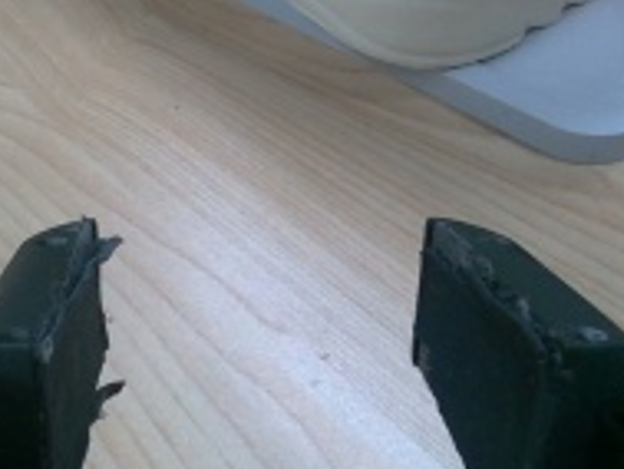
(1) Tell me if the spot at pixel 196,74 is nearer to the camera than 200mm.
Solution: no
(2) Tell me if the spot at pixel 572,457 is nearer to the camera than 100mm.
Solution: yes
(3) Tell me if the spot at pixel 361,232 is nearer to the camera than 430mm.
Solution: yes
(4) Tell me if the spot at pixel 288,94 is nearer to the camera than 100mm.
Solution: no
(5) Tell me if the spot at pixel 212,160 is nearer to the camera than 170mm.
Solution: no
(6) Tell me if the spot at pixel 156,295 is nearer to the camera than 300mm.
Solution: yes
